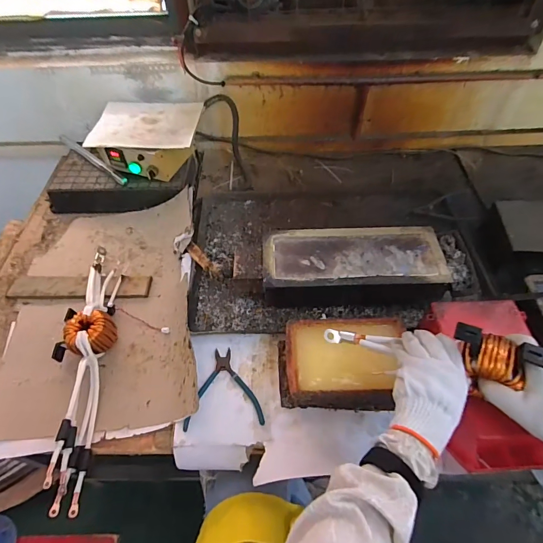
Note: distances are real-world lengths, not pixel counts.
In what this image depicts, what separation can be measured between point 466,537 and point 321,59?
153.5 centimetres

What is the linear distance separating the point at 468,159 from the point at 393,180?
0.266 meters

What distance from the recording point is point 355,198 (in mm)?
915

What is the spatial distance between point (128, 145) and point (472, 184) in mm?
911

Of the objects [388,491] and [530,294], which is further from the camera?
[530,294]

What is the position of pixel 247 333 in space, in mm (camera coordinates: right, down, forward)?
(-47, 118, 678)

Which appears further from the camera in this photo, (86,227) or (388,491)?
(86,227)

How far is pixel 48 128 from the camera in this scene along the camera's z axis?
103.5 cm

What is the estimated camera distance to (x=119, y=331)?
72.1 cm

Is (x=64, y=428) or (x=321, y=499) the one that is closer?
(x=321, y=499)

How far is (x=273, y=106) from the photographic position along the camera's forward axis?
38.95 inches

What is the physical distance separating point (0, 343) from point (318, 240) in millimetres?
669

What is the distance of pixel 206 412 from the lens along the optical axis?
0.586m

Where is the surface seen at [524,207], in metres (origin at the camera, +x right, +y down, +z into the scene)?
(0.520, -0.132, 0.732)

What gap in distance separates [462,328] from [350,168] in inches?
26.46

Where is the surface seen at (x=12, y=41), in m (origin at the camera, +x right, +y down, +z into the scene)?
(-0.685, -0.608, 0.943)

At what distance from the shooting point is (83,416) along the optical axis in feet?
1.997

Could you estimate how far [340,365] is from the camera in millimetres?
577

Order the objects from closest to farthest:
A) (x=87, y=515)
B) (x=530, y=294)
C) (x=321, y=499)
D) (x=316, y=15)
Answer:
(x=321, y=499) < (x=530, y=294) < (x=316, y=15) < (x=87, y=515)

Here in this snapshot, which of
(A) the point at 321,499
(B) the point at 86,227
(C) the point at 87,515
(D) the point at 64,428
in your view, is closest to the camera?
(A) the point at 321,499

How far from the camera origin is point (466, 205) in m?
0.894

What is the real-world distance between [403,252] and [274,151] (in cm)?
55.1

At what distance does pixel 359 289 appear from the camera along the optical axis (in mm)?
713
